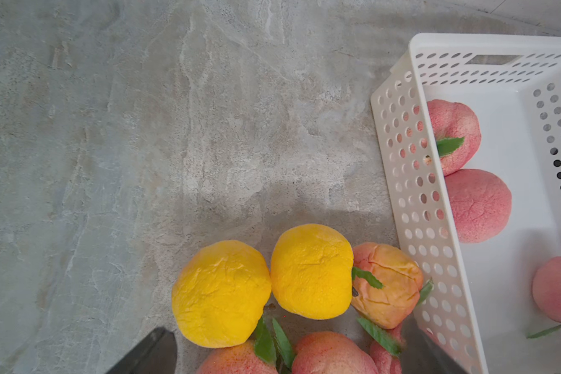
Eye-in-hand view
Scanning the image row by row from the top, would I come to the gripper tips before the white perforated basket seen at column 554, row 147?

no

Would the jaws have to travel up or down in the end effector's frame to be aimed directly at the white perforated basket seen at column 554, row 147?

down

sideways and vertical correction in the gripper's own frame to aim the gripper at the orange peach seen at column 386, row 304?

right 0.077 m, down 0.104 m

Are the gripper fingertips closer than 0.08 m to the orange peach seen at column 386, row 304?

no

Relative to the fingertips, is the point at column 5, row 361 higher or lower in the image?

lower

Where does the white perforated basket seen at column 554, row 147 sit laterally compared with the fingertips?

right 0.327 m

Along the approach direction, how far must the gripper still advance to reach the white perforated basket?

0.264 m

